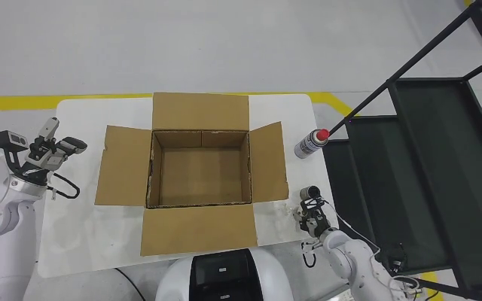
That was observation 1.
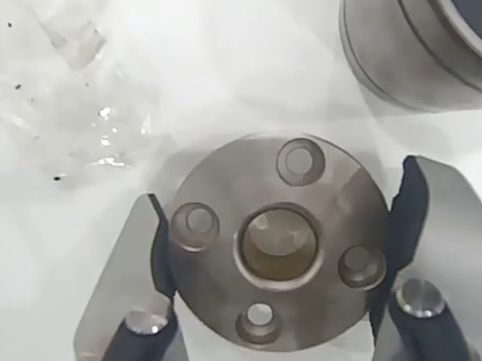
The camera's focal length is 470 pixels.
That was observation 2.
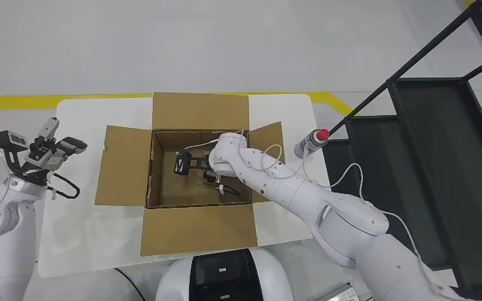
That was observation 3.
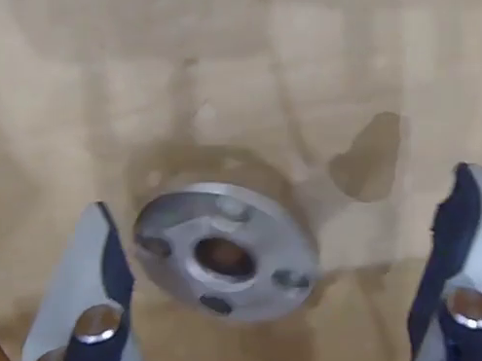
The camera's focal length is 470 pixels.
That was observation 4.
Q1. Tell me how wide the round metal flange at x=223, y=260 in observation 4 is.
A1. about 6.1 centimeters

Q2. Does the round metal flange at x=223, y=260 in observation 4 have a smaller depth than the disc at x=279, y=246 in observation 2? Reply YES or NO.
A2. NO

